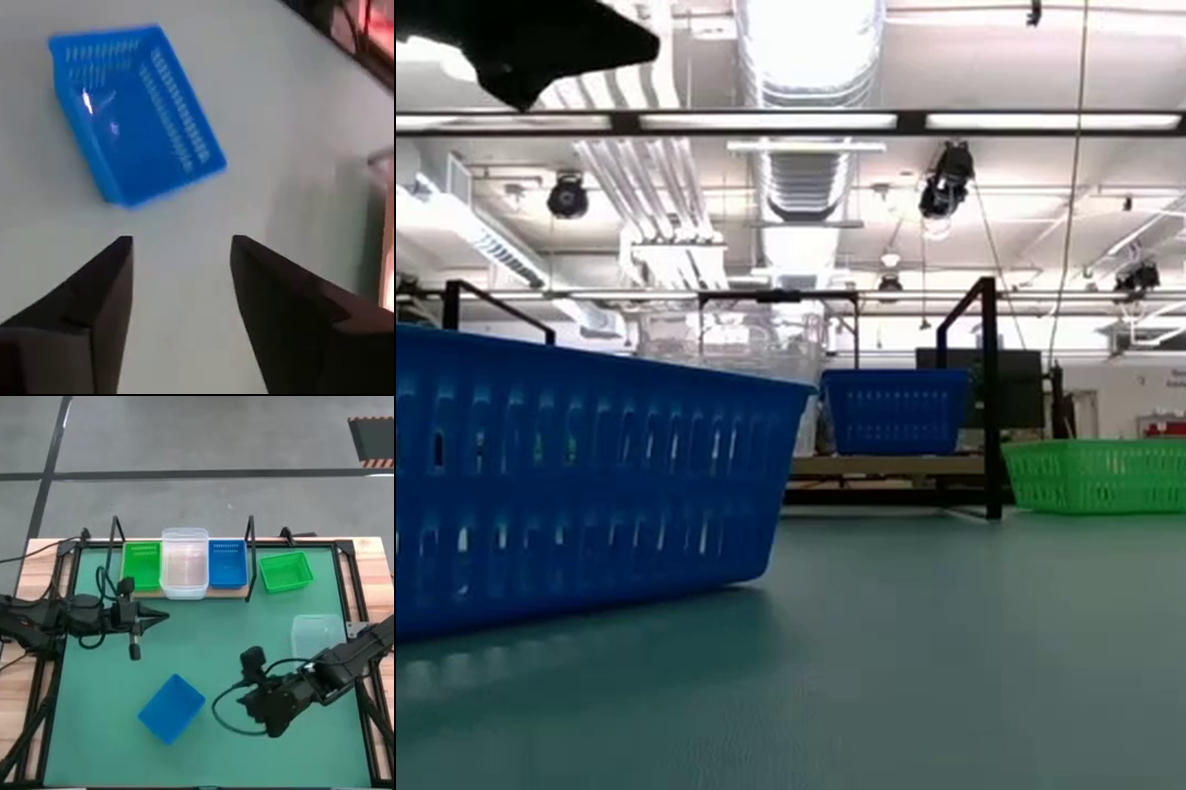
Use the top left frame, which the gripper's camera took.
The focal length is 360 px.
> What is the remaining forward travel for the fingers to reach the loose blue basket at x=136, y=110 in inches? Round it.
About 10 inches.
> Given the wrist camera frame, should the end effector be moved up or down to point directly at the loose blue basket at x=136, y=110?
Up.
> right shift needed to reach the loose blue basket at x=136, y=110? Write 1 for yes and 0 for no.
0
